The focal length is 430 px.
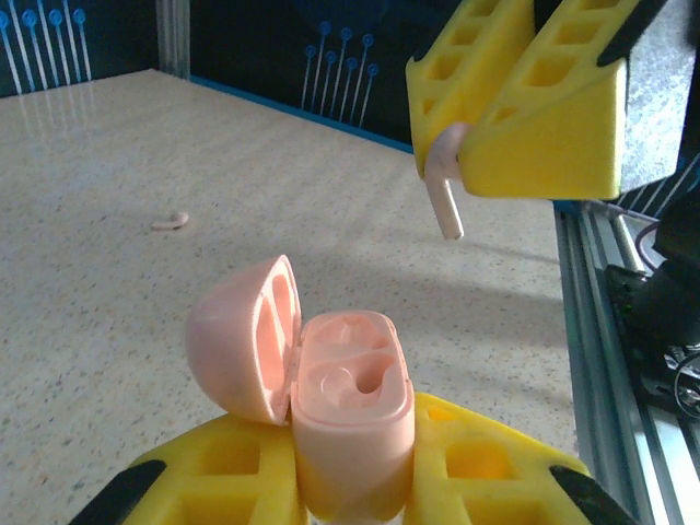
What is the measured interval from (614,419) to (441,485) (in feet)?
1.102

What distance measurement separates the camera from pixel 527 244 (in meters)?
0.497

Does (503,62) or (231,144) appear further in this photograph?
(231,144)

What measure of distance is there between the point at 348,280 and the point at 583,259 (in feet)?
1.082

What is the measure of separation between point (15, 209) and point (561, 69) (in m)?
0.428

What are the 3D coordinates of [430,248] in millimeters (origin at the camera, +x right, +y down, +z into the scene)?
(84, -14, 448)

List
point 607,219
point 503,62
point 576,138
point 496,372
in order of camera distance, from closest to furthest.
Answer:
point 576,138
point 503,62
point 496,372
point 607,219

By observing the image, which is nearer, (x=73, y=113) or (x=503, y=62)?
(x=503, y=62)

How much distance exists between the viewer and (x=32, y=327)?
27.3 centimetres

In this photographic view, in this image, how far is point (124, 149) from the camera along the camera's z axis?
0.487 meters

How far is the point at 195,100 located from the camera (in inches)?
25.94

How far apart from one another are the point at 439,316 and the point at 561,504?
1.027 ft

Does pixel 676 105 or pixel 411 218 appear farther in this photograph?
pixel 411 218

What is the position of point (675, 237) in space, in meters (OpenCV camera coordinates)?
(0.261, -0.019, 0.337)

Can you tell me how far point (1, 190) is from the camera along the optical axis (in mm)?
380

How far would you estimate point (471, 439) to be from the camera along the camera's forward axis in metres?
0.068

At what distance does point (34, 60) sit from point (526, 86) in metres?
0.682

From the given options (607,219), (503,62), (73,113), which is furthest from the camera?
(607,219)

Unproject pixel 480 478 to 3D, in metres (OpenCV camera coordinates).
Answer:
(0.021, 0.035, 0.068)

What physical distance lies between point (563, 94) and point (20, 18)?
68.0 centimetres

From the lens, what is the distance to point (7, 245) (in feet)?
1.074

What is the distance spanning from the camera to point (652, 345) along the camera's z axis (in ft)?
1.211

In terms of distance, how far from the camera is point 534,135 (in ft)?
0.322
